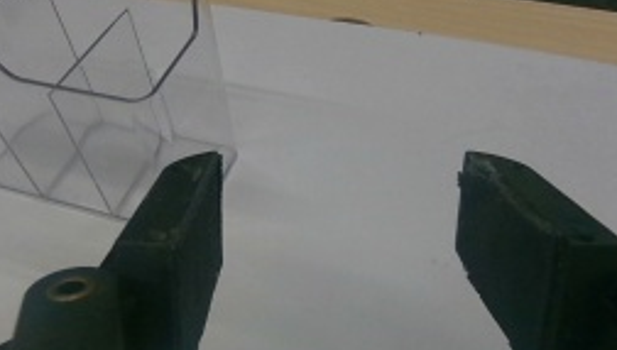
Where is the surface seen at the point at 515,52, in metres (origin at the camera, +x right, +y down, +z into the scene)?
(0.127, -0.075, 0.328)

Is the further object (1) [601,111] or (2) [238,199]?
(1) [601,111]

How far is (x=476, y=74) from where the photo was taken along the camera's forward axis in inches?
12.51

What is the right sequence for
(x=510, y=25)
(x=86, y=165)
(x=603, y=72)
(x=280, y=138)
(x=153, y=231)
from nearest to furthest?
(x=153, y=231)
(x=86, y=165)
(x=280, y=138)
(x=603, y=72)
(x=510, y=25)

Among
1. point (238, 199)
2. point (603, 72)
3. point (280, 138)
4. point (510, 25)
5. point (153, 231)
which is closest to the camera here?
point (153, 231)

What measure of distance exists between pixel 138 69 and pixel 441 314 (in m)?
0.173

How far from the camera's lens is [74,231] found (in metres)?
0.251

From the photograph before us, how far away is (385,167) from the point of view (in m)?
0.274

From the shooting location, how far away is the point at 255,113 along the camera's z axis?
30.0 centimetres

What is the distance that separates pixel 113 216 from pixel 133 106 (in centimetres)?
8.9

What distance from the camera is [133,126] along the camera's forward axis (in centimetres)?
19.5

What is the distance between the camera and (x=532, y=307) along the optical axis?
78 mm

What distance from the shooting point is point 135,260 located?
70mm

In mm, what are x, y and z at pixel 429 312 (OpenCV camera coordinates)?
(50, 57, 223)

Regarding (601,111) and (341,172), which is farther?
(601,111)

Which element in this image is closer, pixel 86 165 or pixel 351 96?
pixel 86 165

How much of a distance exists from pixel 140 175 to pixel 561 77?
244 millimetres

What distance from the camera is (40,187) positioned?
25.3 cm

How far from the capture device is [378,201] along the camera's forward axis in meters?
0.260

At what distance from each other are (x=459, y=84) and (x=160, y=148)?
18.5 cm

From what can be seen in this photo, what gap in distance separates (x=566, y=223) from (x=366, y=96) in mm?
240

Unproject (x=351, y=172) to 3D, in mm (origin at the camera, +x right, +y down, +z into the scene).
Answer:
(21, -1, 272)

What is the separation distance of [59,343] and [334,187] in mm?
213
